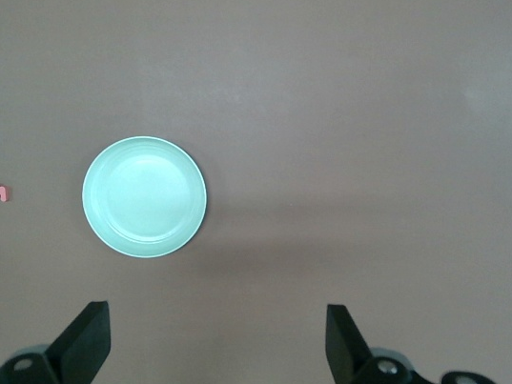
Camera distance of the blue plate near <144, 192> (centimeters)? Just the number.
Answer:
61.5
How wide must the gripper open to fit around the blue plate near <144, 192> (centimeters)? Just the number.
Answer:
20.0
